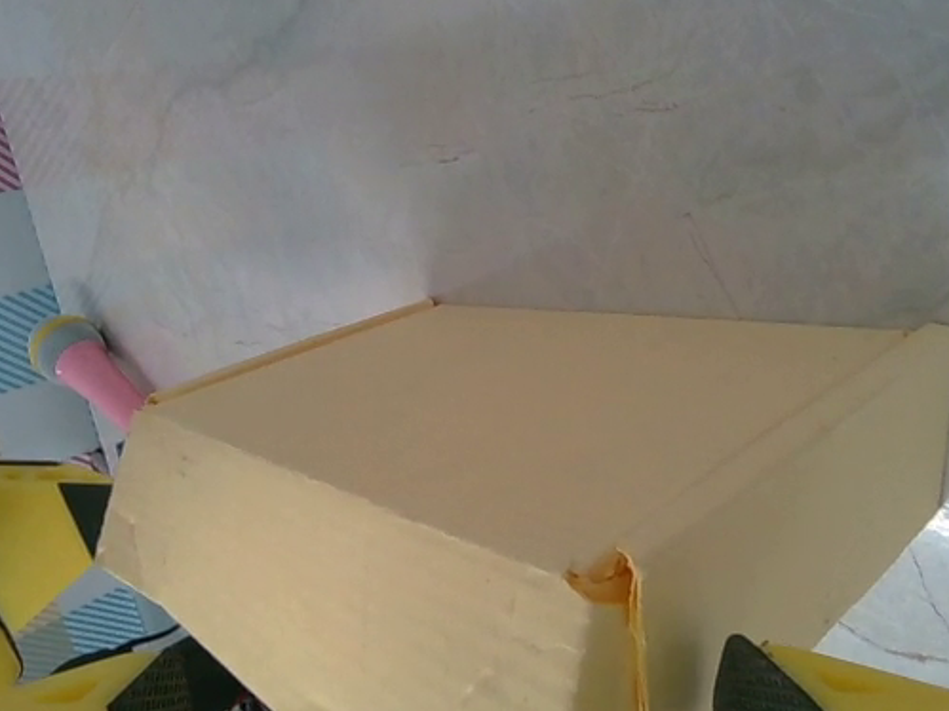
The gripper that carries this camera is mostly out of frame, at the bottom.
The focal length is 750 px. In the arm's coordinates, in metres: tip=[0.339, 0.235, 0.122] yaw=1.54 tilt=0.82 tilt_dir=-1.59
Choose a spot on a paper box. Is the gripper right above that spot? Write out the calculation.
Paper box: pixel (476, 537)
Going straight down, the gripper lands at: (486, 661)
Gap right in the picture ≈ -0.008 m
Gap up in the picture ≈ 0.011 m
Picture right, in the arm's axes = (cos(yaw), sin(yaw)) = (cos(1.54), sin(1.54)) = (0.031, 1.000)
Picture up, in the arm's axes = (-sin(yaw), cos(yaw)) = (-1.000, 0.031)
Move = gap right * picture right + gap up * picture up = -0.008 * (0.031, 1.000) + 0.011 * (-1.000, 0.031) = (-0.011, -0.008) m
Goal = tip + move = (0.339, 0.235) + (-0.011, -0.008) = (0.328, 0.227) m
Distance to move = sqrt((-0.011)^2 + (-0.008)^2) = 0.014 m
Lined up (within 0.02 m)? 0.014 < 0.02, so yes
